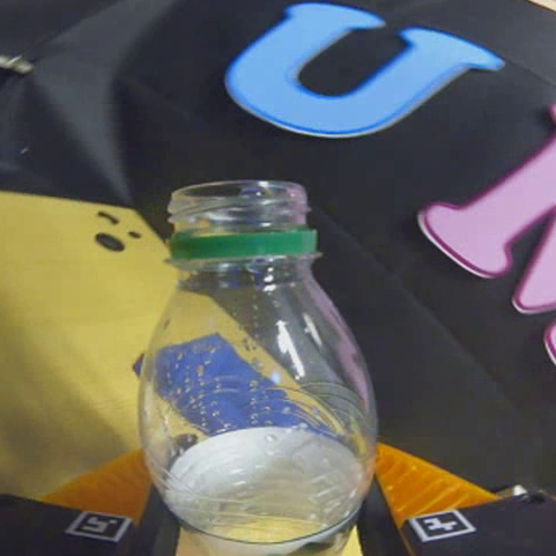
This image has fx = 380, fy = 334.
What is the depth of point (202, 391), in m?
0.087
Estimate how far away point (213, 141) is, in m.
0.558
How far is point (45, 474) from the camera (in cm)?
24.8
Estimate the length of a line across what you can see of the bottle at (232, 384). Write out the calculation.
True size ≈ 6.0 cm
Edges: (141, 384), (370, 384)
Apparent size = 370 − 141 = 229 px
